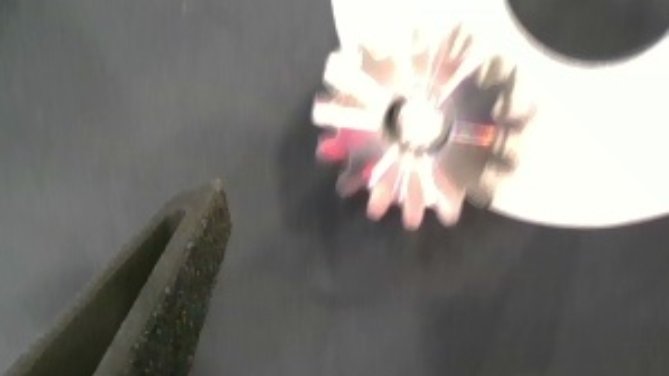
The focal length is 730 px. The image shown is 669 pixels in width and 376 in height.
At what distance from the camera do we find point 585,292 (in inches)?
8.43

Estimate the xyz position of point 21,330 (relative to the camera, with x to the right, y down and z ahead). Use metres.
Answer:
(-0.107, 0.050, 0.268)

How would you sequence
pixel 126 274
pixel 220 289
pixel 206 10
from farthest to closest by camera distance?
pixel 220 289, pixel 206 10, pixel 126 274

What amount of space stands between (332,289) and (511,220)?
0.062 metres

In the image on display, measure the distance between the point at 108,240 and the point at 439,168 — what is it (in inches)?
4.92

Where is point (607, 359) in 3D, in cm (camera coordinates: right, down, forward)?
(8.7, 5.5, 21.9)

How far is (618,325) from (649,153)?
5.9cm

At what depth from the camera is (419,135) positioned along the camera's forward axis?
171 mm

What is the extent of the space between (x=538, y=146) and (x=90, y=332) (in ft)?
0.446

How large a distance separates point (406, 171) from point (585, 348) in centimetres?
9.5

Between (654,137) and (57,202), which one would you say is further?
(57,202)

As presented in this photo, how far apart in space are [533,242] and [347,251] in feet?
0.189

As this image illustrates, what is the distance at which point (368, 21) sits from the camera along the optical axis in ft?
0.645

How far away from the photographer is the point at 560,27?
0.627 ft

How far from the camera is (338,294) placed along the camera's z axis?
23.4 centimetres

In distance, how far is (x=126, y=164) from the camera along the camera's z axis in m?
0.236

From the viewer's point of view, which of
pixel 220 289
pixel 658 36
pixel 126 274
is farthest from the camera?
pixel 220 289

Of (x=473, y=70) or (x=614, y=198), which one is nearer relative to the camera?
(x=473, y=70)

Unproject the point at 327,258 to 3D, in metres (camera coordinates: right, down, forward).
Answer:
(-0.001, 0.022, 0.231)

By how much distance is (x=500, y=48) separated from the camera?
19.2 centimetres

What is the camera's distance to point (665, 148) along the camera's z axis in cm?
18.8

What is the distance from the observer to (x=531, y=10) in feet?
0.629
